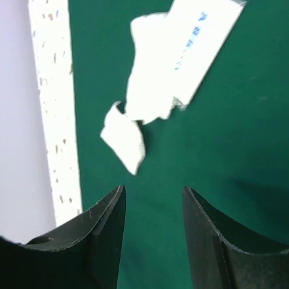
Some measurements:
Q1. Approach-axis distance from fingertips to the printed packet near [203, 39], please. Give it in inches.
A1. The axial distance from the jaws to the printed packet near [203, 39] is 2.9 inches.

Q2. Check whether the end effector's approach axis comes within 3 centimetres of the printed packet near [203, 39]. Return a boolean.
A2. false

